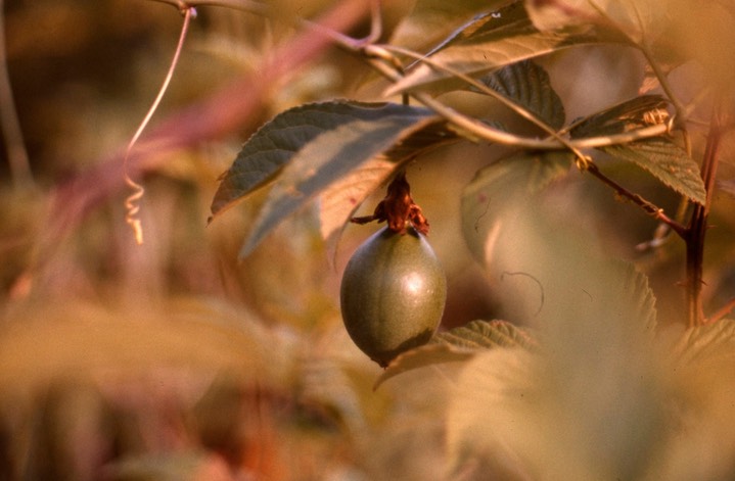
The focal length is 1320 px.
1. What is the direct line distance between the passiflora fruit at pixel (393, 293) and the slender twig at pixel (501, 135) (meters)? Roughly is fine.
0.08
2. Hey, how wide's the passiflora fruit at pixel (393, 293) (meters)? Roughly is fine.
0.04
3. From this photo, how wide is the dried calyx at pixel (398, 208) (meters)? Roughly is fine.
0.03
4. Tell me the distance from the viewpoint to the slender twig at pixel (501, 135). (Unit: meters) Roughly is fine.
0.44
